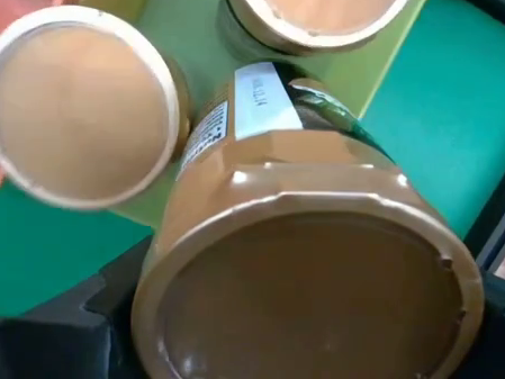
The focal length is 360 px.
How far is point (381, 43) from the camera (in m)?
0.164
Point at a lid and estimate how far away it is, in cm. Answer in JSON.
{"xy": [219, 220], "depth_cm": 5.6}
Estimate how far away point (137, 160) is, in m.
0.111
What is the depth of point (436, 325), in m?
0.066
